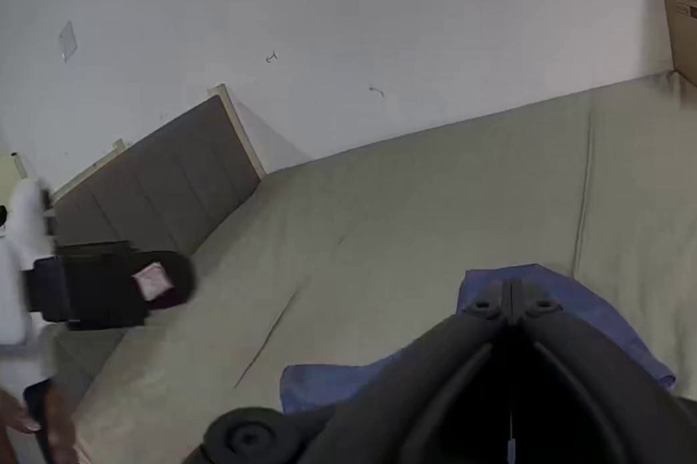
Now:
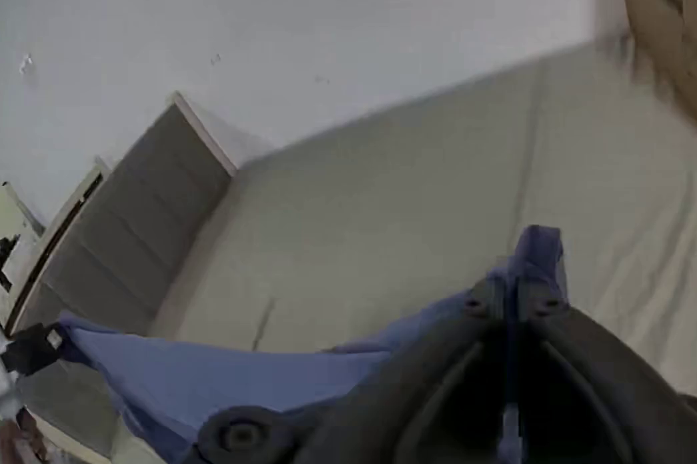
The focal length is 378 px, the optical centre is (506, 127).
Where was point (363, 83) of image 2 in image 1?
[416, 100]
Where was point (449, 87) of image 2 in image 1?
[501, 112]
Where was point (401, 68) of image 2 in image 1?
[456, 88]
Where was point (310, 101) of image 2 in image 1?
[359, 112]
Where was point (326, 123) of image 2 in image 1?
[371, 137]
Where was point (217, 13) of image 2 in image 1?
[282, 11]
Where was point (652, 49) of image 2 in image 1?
out of view
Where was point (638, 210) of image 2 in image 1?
out of view
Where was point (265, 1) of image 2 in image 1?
[334, 6]
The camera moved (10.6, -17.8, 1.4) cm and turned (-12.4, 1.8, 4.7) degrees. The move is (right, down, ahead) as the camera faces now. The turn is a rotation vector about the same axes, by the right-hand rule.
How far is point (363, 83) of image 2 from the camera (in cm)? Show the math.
Same point in image 1: (416, 100)
Lens distortion: too large to triangulate
Depth ≈ 112.0 cm
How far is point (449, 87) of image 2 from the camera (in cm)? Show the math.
Same point in image 1: (501, 112)
Lens distortion: small
Without the rotation = (501, 112) rotated by (12.4, -1.8, -4.7) degrees = (484, 29)
Parallax in y = 29 − 87 = -58 px
Pixels from centre = 29 − 127 = -98 px
Depth = (focal length × move down − pixels from centre × move ahead) / parallax = (378 × (-17.8) − (-98) × 1.4) / (-58) = (-6728.4 − (-137.2)) / (-58) = -6591.2 / (-58) = 113.6 cm
